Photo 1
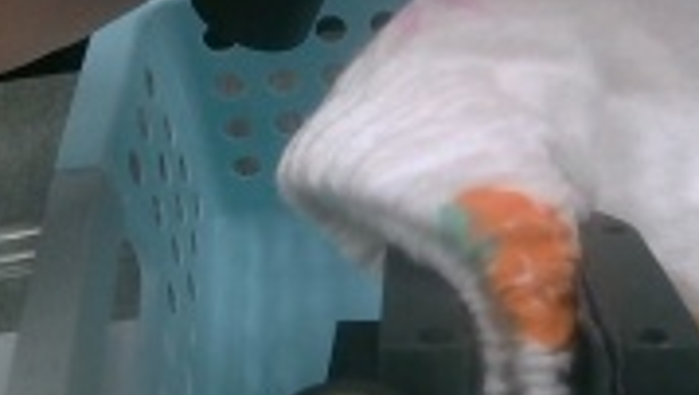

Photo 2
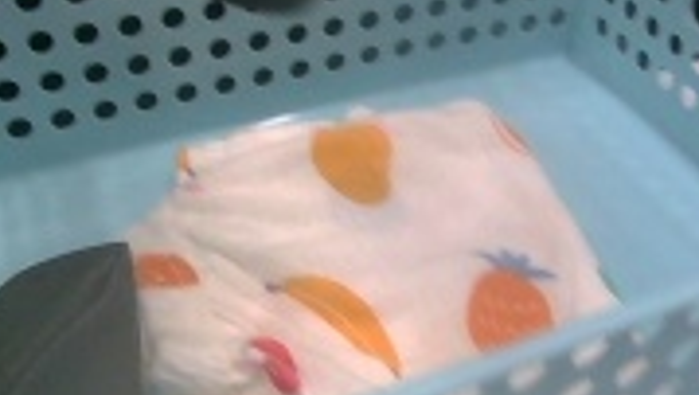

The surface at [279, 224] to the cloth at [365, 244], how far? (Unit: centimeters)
around 2.8 cm

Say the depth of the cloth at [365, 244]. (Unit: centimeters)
around 27.1 cm

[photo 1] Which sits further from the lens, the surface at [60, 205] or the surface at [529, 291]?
the surface at [60, 205]

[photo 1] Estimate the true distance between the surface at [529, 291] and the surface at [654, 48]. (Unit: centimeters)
around 4.7 cm

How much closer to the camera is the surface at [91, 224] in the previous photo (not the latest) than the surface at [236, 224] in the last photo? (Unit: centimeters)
9.5 cm

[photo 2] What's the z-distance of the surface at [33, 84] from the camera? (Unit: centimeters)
around 30.7 cm

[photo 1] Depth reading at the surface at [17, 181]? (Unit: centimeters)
around 127.9 cm

